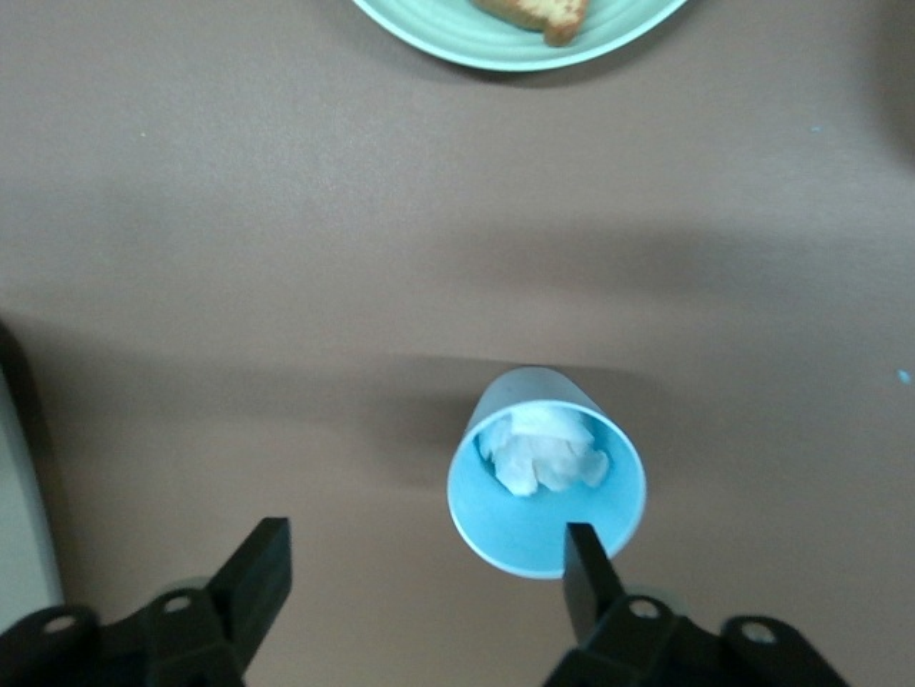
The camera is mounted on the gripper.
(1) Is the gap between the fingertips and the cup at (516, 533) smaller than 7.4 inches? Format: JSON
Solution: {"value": true}
